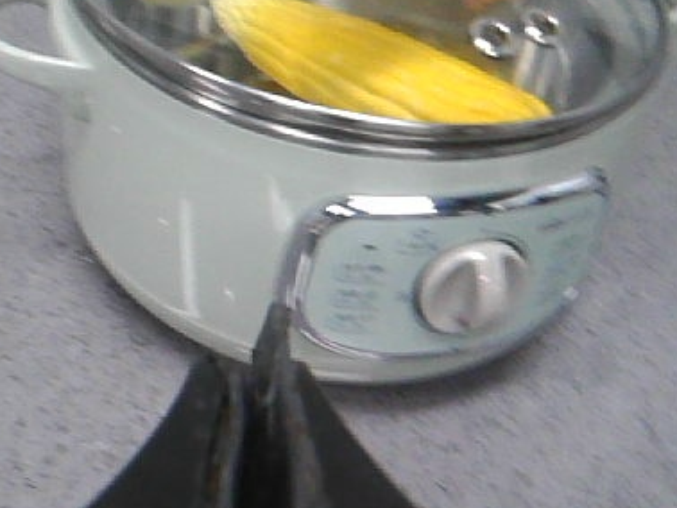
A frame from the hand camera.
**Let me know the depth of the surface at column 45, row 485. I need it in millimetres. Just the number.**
318

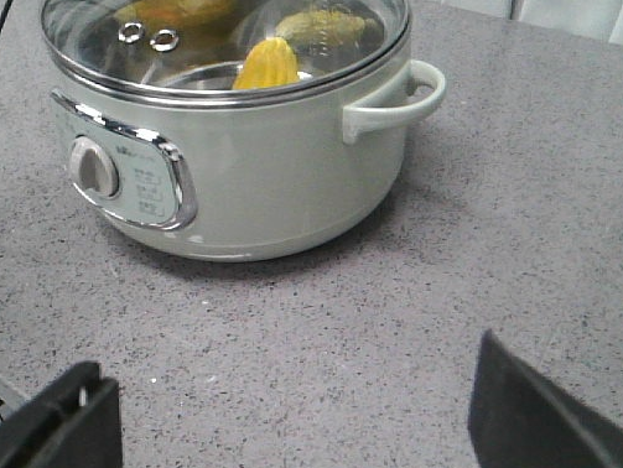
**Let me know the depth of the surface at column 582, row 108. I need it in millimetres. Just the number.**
571

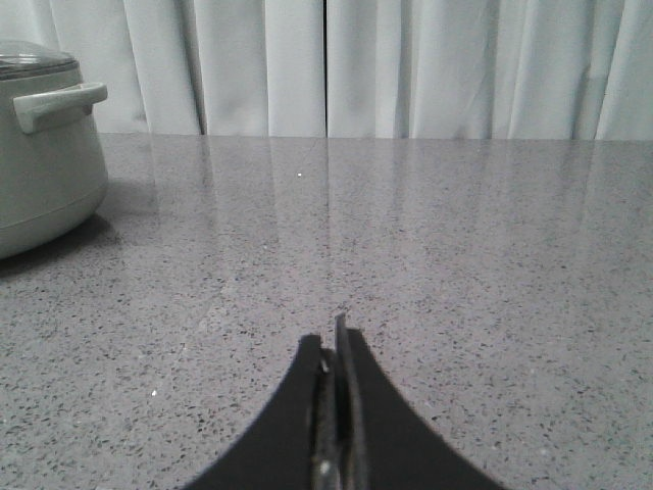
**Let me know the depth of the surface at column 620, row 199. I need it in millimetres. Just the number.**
494

